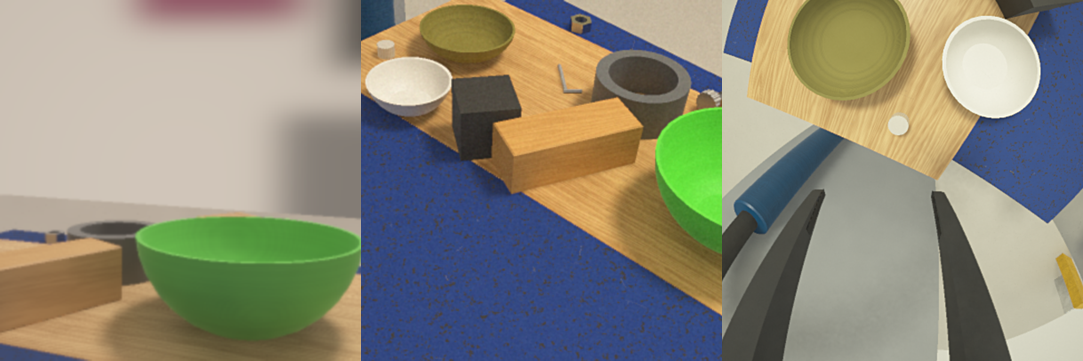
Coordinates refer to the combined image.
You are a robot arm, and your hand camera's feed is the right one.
(1) Estimate the distance between the camera and the cap at (898, 124). Give it in centimeters. Return JSON.
Solution: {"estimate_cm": 18.9}
(2) What depth would a depth sensor at the camera report for pixel (1059, 239)? Give it in centimeters. Return JSON.
Solution: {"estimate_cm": 117.4}
(3) Which is nearer to the camera, would you say: the bowl at (848, 39) or pixel (882, 140)? Return JSON.
Solution: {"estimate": "bowl at (848, 39)"}
(4) Using depth, how far is the cap at (898, 124) from the bowl at (848, 39)? Give it in centimeters. Return JSON.
Solution: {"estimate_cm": 10.0}
(5) Tell me whether pixel (915, 217) is closer to the camera than pixel (834, 266). Return JSON.
Solution: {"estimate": false}
(6) Does the camera see pixel (1020, 90) from a shorter distance than pixel (902, 235)? Return JSON.
Solution: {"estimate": true}
